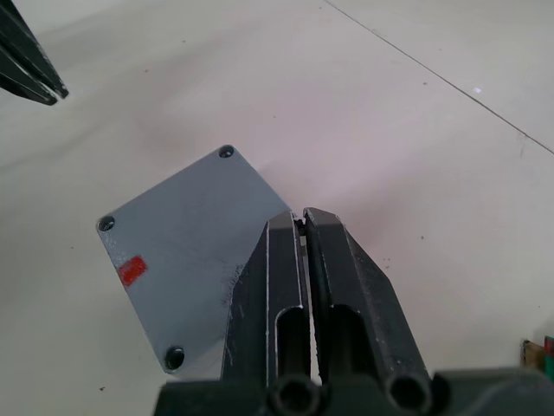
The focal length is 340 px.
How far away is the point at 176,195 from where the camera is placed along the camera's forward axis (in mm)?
141

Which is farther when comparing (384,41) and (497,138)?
(384,41)

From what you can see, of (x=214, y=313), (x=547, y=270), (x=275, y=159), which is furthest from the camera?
(x=275, y=159)

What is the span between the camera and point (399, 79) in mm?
243

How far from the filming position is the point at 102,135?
24.6 cm

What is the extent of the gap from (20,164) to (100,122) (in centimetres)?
6.2

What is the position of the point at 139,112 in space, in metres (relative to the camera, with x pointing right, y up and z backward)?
(-0.104, 0.071, -0.255)

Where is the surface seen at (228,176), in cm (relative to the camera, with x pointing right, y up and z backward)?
(-2.0, 1.2, -14.3)

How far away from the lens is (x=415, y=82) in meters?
0.240

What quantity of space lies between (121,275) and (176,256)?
0.069 ft

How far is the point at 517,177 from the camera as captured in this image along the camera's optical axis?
189mm

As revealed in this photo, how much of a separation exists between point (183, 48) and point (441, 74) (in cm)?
21.1

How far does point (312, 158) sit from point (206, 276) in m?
0.117

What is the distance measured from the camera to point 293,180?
20.5 cm

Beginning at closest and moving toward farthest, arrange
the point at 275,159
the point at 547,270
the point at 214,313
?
the point at 214,313
the point at 547,270
the point at 275,159

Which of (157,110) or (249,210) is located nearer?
(249,210)

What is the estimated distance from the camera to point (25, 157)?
0.796 feet

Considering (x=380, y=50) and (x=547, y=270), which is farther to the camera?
(x=380, y=50)

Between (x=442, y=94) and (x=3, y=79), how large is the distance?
0.798ft

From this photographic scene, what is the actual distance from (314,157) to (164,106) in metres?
0.126

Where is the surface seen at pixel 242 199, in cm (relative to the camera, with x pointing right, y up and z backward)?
(-1.4, 0.2, -13.5)

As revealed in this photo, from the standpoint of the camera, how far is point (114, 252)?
13.0cm

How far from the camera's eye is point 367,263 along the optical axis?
7.3 cm
